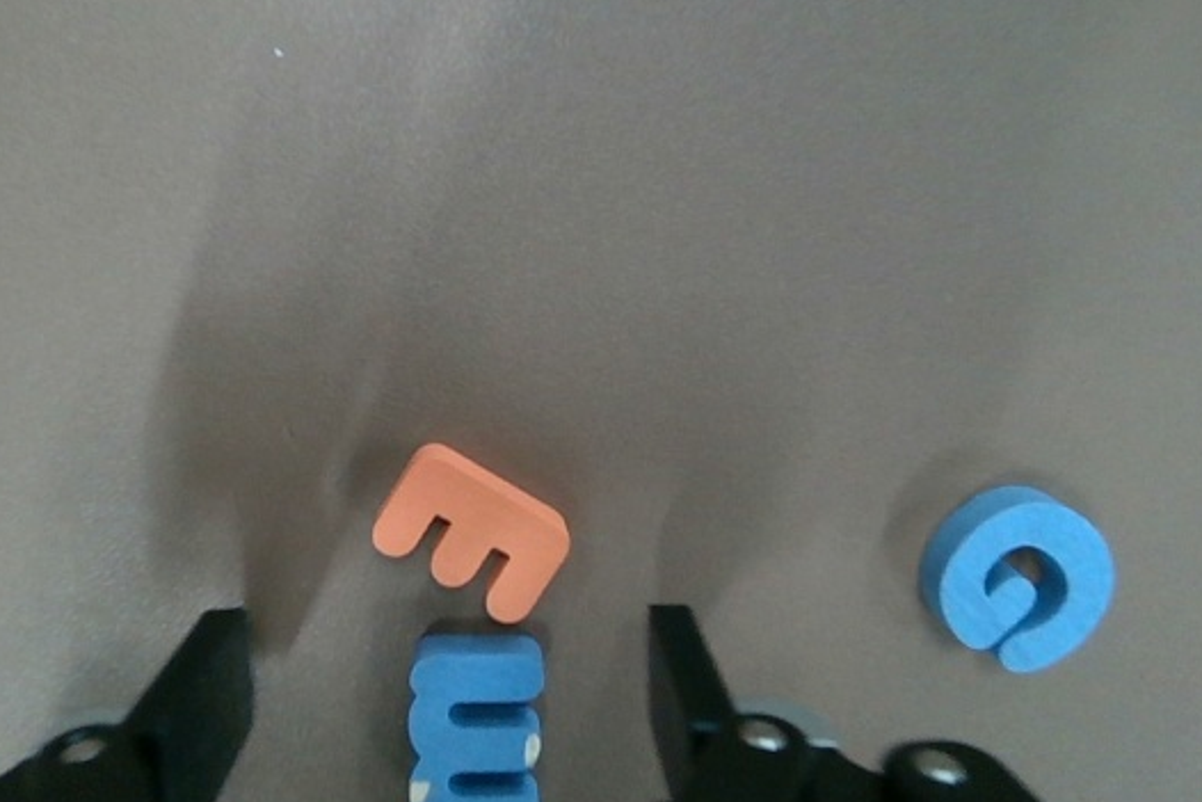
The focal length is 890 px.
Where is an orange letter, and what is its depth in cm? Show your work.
Pixel: (471, 528)
Edges: (393, 487), (552, 581)
Span in the image = sqrt((552 - 393)^2 + (581 - 487)^2) = 185 px
Physical span: about 3.2 cm
Distance from the camera = focal length * physical span / span in the image = 890 * 3.2 / 185 = 15.4 cm
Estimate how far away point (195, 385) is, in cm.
15.3
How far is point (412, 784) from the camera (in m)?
0.155
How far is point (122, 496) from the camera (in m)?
0.155
